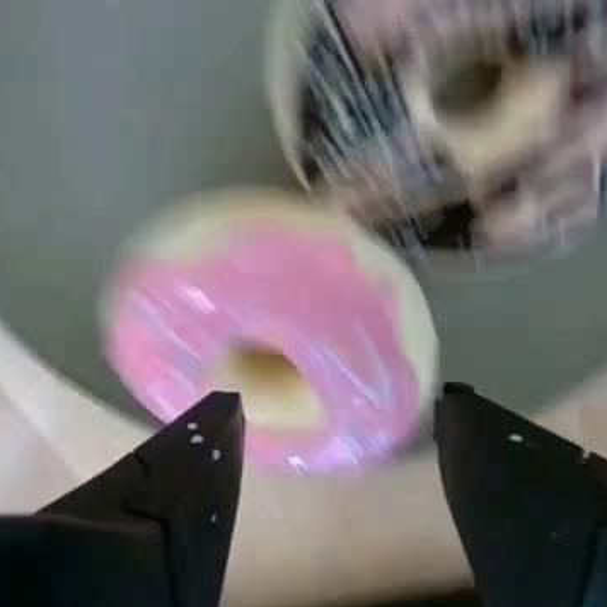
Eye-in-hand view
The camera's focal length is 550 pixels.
fingertip centering move for the pink donut at (268, 333) (cm; positive means right and down):
[-1.5, -0.7]
fingertip approach distance the pink donut at (268, 333) (cm):
2.0
L/R offset from the gripper to the grey plate at (45, 154) (cm; use signs: + is right):
-7.2
hand-cam up/down offset from the gripper axis to the grey plate at (45, 154) (cm; use signs: + is down):
-4.4
